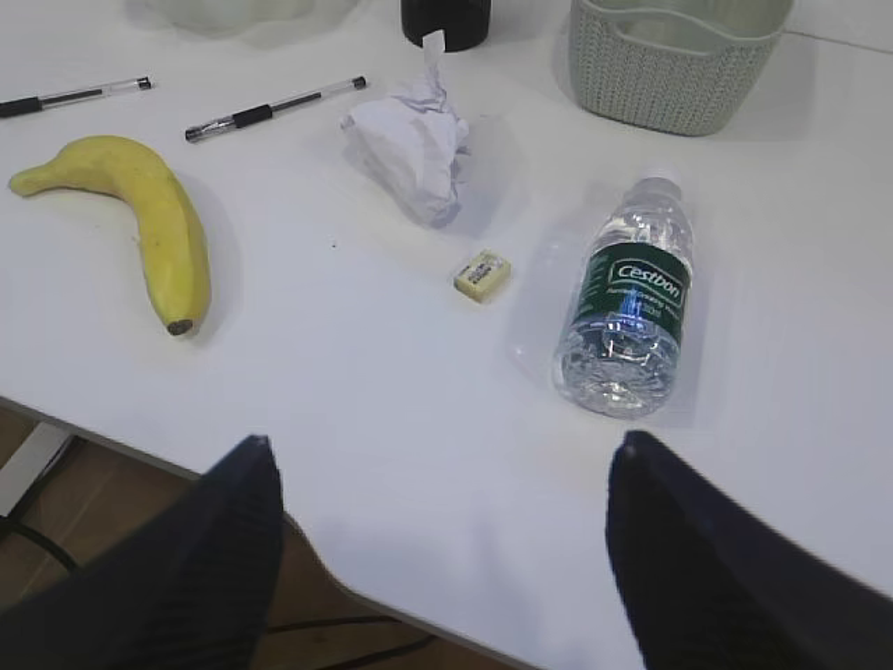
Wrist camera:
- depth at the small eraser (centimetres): 43.1
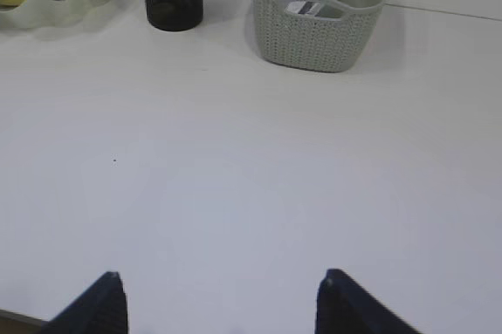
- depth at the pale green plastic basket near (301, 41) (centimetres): 50.1
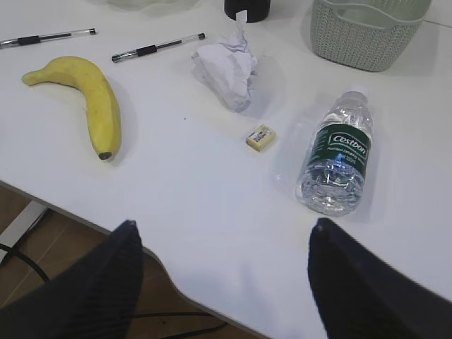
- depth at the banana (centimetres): 44.6
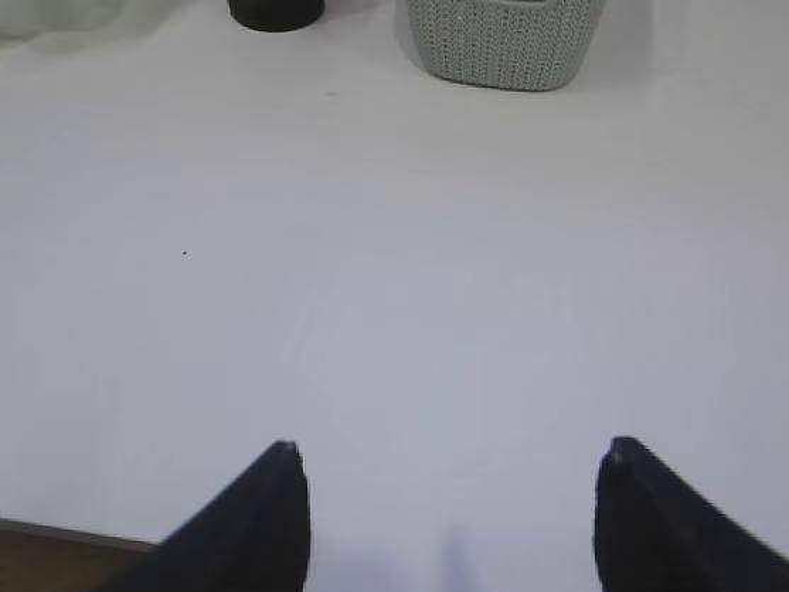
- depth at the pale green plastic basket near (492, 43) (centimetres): 49.8
